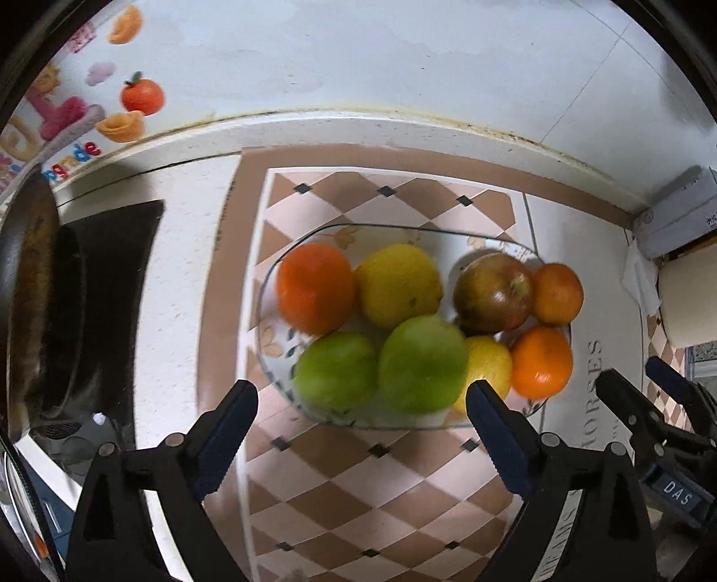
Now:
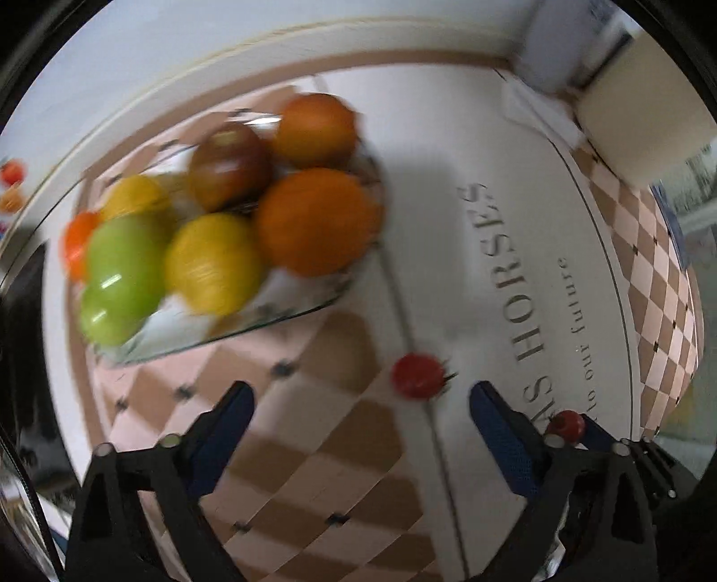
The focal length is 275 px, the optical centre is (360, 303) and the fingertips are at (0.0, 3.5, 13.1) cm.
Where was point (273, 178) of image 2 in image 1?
[523, 321]
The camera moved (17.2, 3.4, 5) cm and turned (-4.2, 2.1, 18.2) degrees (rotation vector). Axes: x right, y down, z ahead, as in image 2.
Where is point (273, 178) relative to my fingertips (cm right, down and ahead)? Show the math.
Same point in image 1: (523, 321)
Lens distortion: too large to triangulate
Depth by eye ≈ 14.5 cm
Right of the camera ≈ -5.1 cm
Down from the camera ≈ -7.4 cm
Offset = (right, down, depth) − fingertips = (-5.1, -7.4, 14.5) − (0.0, 3.5, 13.1) = (-5.1, -10.9, 1.4) cm
Would the fingertips close on that exact spot? no
